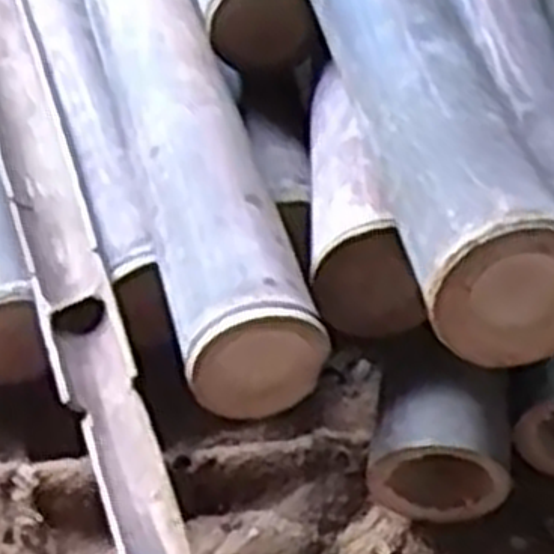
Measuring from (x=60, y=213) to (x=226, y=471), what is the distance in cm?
20.9

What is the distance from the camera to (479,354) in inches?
20.40

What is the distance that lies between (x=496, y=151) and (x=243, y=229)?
0.521 feet

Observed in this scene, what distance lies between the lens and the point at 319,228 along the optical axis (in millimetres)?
687

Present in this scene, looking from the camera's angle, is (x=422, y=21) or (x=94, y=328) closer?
(x=422, y=21)

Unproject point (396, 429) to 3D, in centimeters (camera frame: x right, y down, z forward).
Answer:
(6.5, 8.3, 65.3)

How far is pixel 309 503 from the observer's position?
684mm

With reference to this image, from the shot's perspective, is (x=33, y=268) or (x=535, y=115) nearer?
(x=535, y=115)

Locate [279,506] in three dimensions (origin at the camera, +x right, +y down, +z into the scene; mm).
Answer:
(1, 130, 684)

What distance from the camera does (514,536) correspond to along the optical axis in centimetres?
66.0

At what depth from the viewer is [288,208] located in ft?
2.41

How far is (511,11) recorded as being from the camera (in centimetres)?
70.7

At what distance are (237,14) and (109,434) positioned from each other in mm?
298

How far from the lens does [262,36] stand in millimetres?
811

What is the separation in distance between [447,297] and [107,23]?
42.6cm

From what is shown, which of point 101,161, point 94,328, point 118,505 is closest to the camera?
point 118,505

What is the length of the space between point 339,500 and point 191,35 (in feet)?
1.04

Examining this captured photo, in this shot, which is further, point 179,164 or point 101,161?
point 101,161

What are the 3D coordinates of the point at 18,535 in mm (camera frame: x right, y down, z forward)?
(-146, 147, 693)

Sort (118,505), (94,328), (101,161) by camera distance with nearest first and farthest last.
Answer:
(118,505), (94,328), (101,161)

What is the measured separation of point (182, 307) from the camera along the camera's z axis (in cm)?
62.0

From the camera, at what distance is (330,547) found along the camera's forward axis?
671 mm

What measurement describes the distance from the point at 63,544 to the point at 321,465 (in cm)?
15.2
